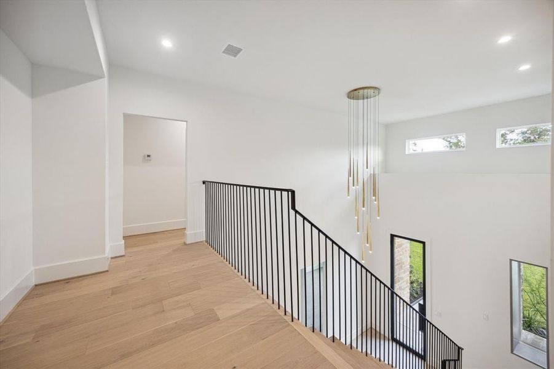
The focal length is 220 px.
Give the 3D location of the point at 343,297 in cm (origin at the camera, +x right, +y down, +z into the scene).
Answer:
(193, 329, 643)

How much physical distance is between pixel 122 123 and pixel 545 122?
764 cm

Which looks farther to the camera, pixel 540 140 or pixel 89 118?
pixel 540 140

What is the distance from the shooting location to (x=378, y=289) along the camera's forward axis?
6.20 meters

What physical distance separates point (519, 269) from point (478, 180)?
1837mm

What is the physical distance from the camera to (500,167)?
4957mm

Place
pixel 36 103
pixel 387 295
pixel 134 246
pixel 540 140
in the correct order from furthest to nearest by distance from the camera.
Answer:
1. pixel 387 295
2. pixel 540 140
3. pixel 134 246
4. pixel 36 103

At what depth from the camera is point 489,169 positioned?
512 centimetres

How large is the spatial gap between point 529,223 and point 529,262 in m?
0.72

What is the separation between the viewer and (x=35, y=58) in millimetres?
2150

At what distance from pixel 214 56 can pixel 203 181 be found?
1937 mm

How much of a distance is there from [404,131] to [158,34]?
22.0ft

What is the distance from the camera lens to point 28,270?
2.18 m

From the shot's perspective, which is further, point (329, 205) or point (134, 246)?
point (329, 205)

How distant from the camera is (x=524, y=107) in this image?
461cm

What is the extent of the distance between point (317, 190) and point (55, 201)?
4685 mm

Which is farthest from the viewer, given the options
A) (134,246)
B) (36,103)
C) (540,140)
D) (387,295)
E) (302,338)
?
(387,295)

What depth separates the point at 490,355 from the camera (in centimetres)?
446

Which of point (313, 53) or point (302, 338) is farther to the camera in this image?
point (313, 53)

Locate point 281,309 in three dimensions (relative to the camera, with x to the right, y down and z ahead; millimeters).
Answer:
(45, 1150, 2047)

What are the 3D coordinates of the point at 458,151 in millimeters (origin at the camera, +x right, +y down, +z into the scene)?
(4628, -839, 5656)

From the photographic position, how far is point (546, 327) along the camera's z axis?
401 centimetres

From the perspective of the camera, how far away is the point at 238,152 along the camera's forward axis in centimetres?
429
